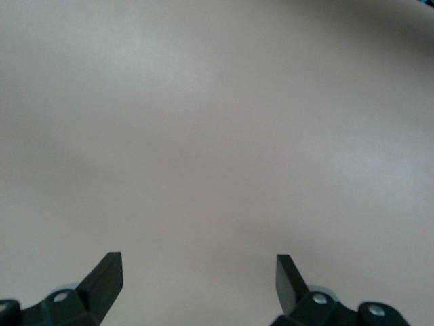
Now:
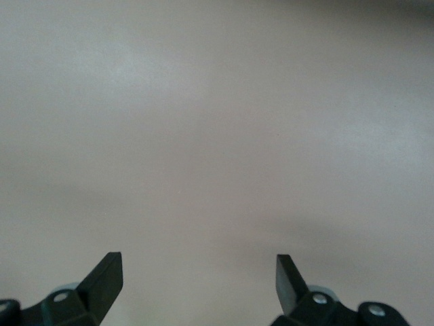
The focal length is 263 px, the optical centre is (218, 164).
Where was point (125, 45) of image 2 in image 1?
[134, 26]
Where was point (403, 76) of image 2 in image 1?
[411, 111]
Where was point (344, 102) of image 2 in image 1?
[347, 127]
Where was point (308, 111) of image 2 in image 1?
[309, 128]
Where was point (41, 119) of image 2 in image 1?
[34, 86]
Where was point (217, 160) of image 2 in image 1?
[208, 162]
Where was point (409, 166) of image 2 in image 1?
[401, 203]
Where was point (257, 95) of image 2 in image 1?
[261, 103]
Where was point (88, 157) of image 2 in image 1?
[76, 135]
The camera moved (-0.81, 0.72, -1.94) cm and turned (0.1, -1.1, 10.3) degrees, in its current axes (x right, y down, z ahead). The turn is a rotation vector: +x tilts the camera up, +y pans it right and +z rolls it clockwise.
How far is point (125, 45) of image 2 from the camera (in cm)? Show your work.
In image 1: (134, 26)
Lens distortion: small
With the camera's turn undone = (134, 26) rotated by (-0.1, 1.1, -10.3) degrees = (117, 44)
Disparity in x = 117 − 125 = -8 px, too small to triangulate
Depth by eye ≈ 53.1 cm
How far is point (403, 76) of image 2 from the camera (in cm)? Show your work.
In image 1: (411, 111)
Lens distortion: small
With the camera's turn undone = (411, 111) rotated by (-0.1, 1.1, -10.3) degrees = (406, 76)
Disparity in x = 406 − 403 = 3 px, too small to triangulate
Depth by eye ≈ 52.2 cm
